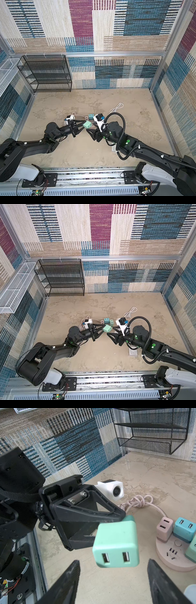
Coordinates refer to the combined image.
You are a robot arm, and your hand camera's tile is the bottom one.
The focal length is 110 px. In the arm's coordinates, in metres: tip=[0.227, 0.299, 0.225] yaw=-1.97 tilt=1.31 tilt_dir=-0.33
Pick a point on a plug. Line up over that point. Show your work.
Plug: pixel (116, 543)
Where the gripper would land: (113, 568)
Offset right in the picture ≈ 0.007 m
Offset up in the picture ≈ 0.013 m
Picture right, in the arm's axes = (cos(yaw), sin(yaw)) = (cos(-1.97), sin(-1.97)) = (-0.389, -0.921)
Picture up, in the arm's axes = (-sin(yaw), cos(yaw)) = (0.921, -0.389)
Move = offset right × picture right + offset up × picture up = 0.007 × (-0.389, -0.921) + 0.013 × (0.921, -0.389) = (0.009, -0.012) m
Target = tip + move = (0.227, 0.299) + (0.009, -0.012) = (0.236, 0.287) m
Distance to move = √(0.009² + (-0.012)²) = 0.015 m
Lined up before moving (within 0.02 m)? 0.015 < 0.02, so yes
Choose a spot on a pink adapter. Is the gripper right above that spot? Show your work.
Pink adapter: pixel (164, 527)
Where the gripper would land: (113, 568)
Offset right in the picture ≈ 0.087 m
Offset up in the picture ≈ 0.119 m
Picture right, in the arm's axes = (cos(yaw), sin(yaw)) = (cos(-1.97), sin(-1.97)) = (-0.389, -0.921)
Picture up, in the arm's axes = (-sin(yaw), cos(yaw)) = (0.921, -0.389)
Move = offset right × picture right + offset up × picture up = 0.087 × (-0.389, -0.921) + 0.119 × (0.921, -0.389) = (0.076, -0.126) m
Target = tip + move = (0.227, 0.299) + (0.076, -0.126) = (0.303, 0.173) m
Distance to move = √(0.076² + (-0.126)²) = 0.147 m
Lined up (within 0.02 m)? 0.147 ≥ 0.02, so no
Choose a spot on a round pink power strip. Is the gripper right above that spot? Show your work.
Round pink power strip: pixel (178, 560)
Where the gripper would land: (113, 568)
Offset right in the picture ≈ 0.100 m
Offset up in the picture ≈ 0.064 m
Picture right, in the arm's axes = (cos(yaw), sin(yaw)) = (cos(-1.97), sin(-1.97)) = (-0.389, -0.921)
Picture up, in the arm's axes = (-sin(yaw), cos(yaw)) = (0.921, -0.389)
Move = offset right × picture right + offset up × picture up = 0.100 × (-0.389, -0.921) + 0.064 × (0.921, -0.389) = (0.020, -0.117) m
Target = tip + move = (0.227, 0.299) + (0.020, -0.117) = (0.247, 0.182) m
Distance to move = √(0.020² + (-0.117)²) = 0.119 m
Lined up (within 0.02 m)? 0.119 ≥ 0.02, so no
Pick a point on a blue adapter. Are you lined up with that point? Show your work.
Blue adapter: pixel (184, 529)
Where the gripper would land: (113, 568)
Offset right in the picture ≈ 0.126 m
Offset up in the picture ≈ 0.106 m
Picture right, in the arm's axes = (cos(yaw), sin(yaw)) = (cos(-1.97), sin(-1.97)) = (-0.389, -0.921)
Picture up, in the arm's axes = (-sin(yaw), cos(yaw)) = (0.921, -0.389)
Move = offset right × picture right + offset up × picture up = 0.126 × (-0.389, -0.921) + 0.106 × (0.921, -0.389) = (0.049, -0.157) m
Target = tip + move = (0.227, 0.299) + (0.049, -0.157) = (0.276, 0.142) m
Distance to move = √(0.049² + (-0.157)²) = 0.164 m
Lined up (within 0.02 m)? 0.164 ≥ 0.02, so no
